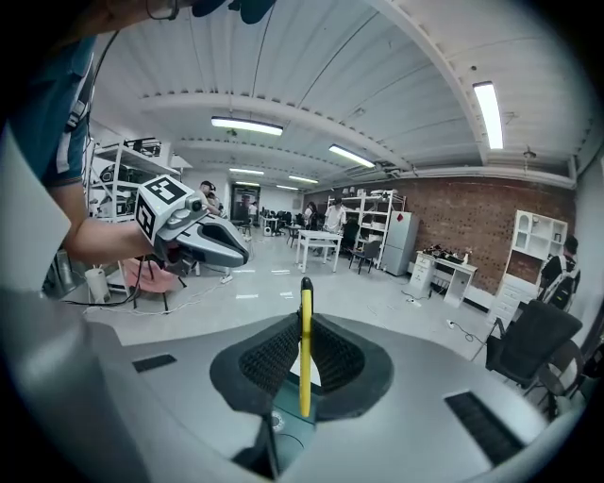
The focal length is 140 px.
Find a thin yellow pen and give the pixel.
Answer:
(304, 350)

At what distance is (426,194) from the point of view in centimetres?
374.3

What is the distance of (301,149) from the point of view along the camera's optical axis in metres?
4.757

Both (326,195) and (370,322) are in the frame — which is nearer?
(370,322)

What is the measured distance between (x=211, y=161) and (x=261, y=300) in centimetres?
762.0

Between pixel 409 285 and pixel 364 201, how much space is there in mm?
3681

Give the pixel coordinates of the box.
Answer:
(288, 439)

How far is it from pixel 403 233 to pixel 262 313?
435.2cm

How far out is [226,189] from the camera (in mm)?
7415

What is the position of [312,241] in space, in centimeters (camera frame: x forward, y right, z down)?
(389.2, 21.9, -1.6)

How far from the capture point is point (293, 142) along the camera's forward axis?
4.272m

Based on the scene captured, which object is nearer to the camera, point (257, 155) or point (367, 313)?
point (367, 313)

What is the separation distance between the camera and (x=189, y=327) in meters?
1.406

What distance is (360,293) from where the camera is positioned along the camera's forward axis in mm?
2899

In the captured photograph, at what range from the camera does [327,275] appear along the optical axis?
370.7 centimetres

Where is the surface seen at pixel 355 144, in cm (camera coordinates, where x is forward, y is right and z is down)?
(371.6, 154.8, -301.1)

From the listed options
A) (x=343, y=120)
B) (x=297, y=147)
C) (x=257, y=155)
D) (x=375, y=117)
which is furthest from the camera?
(x=257, y=155)

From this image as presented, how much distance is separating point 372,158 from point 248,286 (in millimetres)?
5565

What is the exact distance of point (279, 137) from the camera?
3946 mm
